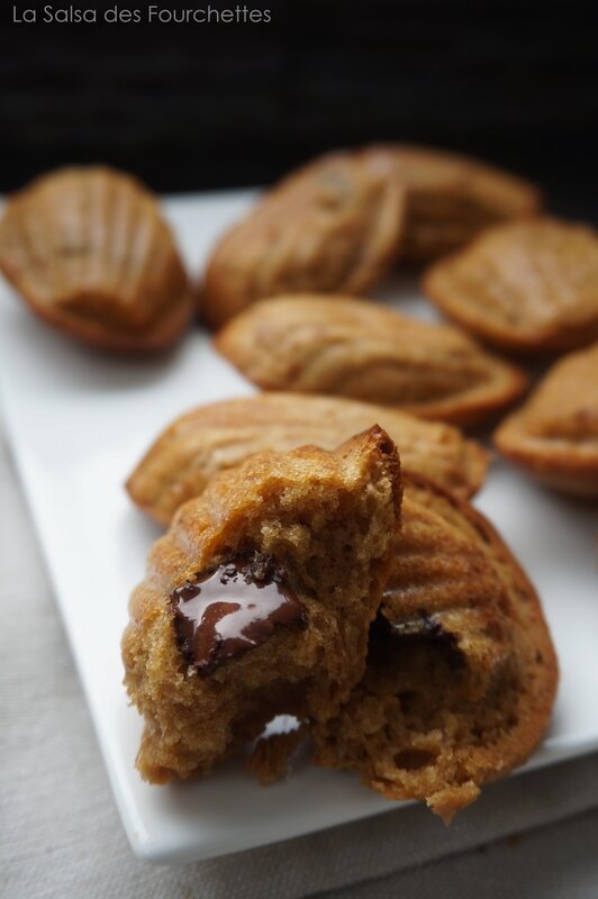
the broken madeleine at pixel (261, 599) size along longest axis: 5.3 cm
